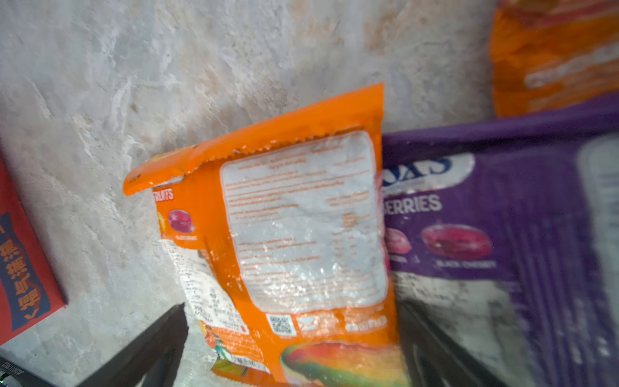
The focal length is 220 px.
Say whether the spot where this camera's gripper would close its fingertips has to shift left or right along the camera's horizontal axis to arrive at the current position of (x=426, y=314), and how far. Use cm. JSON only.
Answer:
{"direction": "right", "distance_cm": 5.1}

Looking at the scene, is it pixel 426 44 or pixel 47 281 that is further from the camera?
pixel 47 281

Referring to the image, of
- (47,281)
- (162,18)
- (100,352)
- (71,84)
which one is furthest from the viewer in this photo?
(100,352)

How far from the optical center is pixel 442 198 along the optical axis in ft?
0.222

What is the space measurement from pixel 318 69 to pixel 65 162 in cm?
19.1

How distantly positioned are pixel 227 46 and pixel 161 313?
0.647 ft

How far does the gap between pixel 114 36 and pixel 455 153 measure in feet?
0.547

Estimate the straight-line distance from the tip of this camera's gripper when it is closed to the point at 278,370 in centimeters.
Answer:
3.1

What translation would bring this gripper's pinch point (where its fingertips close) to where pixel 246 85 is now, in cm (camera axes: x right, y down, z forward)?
(-2.1, -9.9, 0.9)

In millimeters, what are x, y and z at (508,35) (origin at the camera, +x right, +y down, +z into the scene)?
(64, -44, 64)

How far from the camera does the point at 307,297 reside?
0.085m

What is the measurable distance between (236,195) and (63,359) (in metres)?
0.406

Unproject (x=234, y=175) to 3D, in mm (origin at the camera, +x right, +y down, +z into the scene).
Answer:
(-22, -6, 81)

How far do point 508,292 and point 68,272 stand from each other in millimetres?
320

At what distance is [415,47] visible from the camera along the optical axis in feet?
0.265

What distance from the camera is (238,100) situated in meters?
0.107

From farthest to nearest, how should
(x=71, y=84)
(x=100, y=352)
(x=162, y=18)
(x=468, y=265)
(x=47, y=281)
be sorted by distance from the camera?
1. (x=100, y=352)
2. (x=47, y=281)
3. (x=71, y=84)
4. (x=162, y=18)
5. (x=468, y=265)

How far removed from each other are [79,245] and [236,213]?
0.648 ft

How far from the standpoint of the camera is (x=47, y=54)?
0.132 metres

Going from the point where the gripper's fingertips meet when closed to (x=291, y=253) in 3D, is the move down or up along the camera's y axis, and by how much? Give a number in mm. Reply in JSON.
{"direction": "up", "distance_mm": 29}

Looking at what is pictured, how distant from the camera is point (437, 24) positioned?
0.253ft

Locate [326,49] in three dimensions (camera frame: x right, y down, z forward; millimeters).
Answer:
(14, -56, 89)

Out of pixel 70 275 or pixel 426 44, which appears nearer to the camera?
pixel 426 44

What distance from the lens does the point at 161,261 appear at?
16.3cm

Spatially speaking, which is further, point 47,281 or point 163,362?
point 47,281

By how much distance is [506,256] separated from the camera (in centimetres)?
6.3

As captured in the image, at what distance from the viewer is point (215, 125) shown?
11.5 cm
